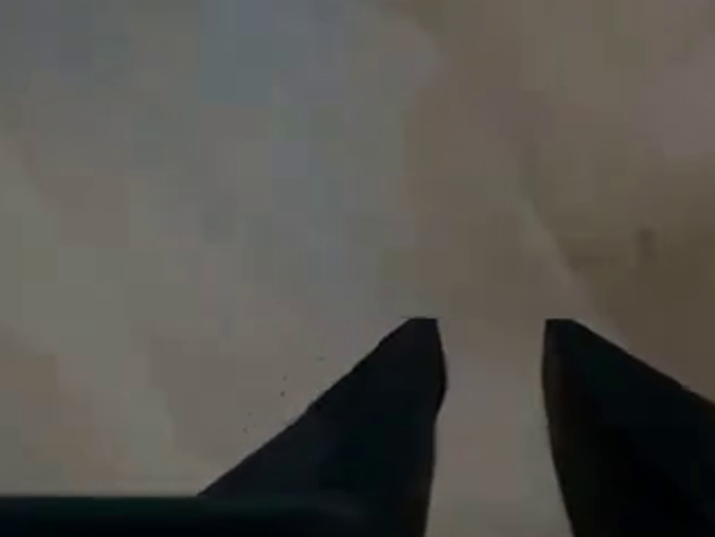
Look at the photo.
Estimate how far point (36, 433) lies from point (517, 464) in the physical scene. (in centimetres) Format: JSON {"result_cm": 14.3}
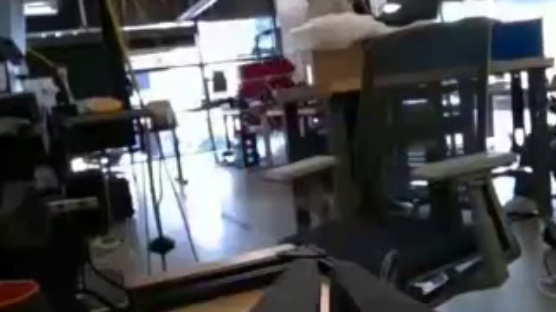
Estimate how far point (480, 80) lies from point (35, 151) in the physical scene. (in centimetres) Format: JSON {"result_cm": 115.9}
